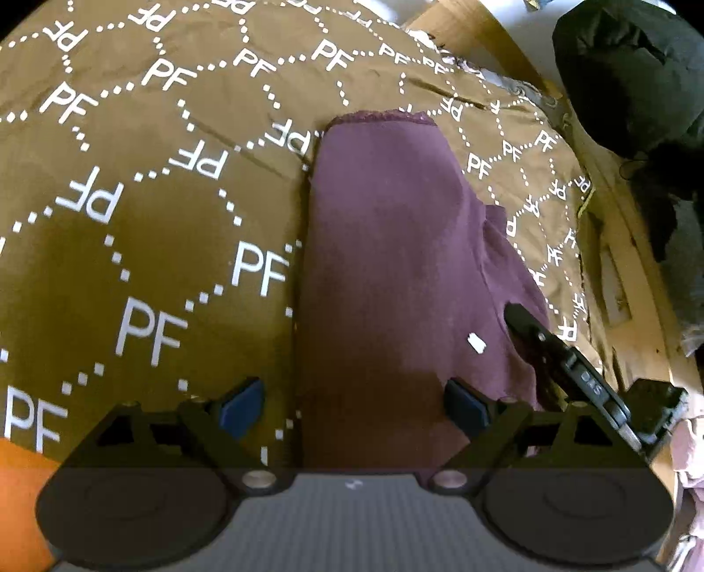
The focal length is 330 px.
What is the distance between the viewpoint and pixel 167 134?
148mm

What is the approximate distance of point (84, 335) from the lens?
0.330 feet

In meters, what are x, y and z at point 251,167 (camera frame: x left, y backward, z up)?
(0.065, -0.184, 0.086)

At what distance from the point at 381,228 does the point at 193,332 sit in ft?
0.378

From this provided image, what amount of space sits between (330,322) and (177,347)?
0.076 m

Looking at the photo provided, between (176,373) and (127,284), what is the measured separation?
0.046 meters

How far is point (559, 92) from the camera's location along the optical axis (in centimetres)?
47.9

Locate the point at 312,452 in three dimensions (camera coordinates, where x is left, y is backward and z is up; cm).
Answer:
(2.1, -14.9, -7.2)

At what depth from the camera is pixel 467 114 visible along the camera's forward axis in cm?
32.1

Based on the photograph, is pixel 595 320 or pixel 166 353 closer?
pixel 166 353

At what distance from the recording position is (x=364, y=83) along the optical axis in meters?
0.238

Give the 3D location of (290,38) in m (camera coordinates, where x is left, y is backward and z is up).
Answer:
(0.054, -0.198, 0.220)

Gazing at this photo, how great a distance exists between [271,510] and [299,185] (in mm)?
195

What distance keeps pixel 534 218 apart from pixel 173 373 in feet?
1.355

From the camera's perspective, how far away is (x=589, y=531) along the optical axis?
1.36 inches

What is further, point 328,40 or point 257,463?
point 328,40

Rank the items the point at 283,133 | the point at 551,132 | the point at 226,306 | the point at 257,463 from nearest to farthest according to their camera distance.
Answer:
the point at 257,463
the point at 226,306
the point at 283,133
the point at 551,132

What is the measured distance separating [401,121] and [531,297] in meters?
0.192

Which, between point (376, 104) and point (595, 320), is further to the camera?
point (595, 320)

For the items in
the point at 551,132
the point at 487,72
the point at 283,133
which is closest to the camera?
the point at 283,133

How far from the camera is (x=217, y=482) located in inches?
2.17

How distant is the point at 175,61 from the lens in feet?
0.491

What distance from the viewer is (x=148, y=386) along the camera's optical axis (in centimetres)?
11.6
